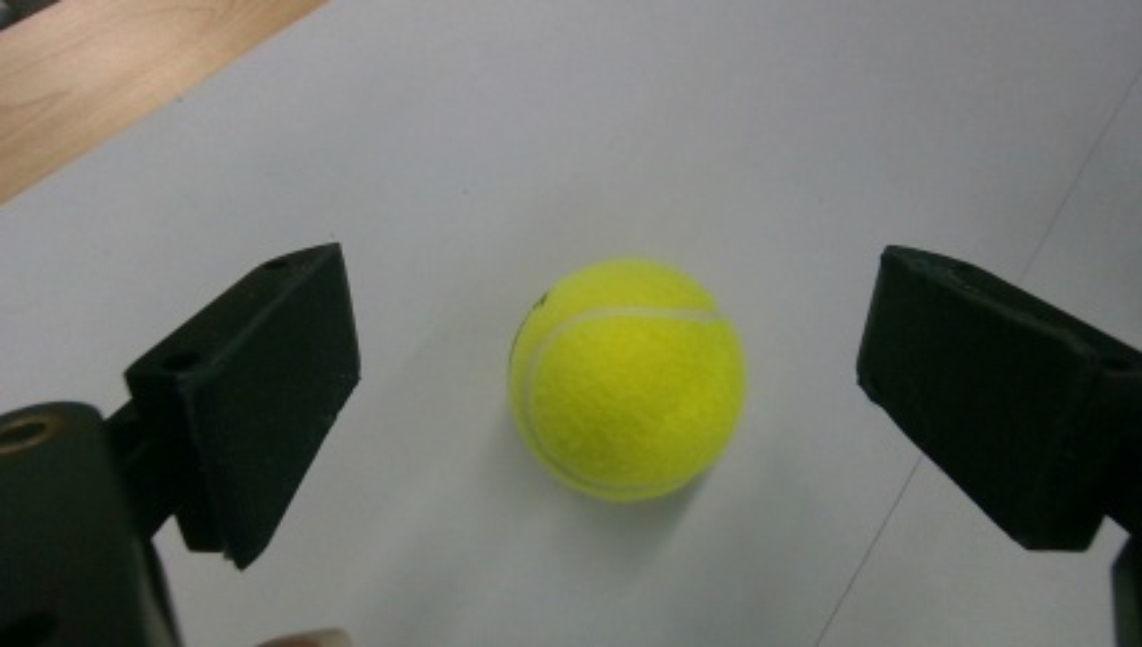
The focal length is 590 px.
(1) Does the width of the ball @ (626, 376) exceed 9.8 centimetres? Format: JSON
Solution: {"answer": false}
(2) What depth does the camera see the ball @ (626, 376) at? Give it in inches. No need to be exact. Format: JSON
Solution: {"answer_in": 5}
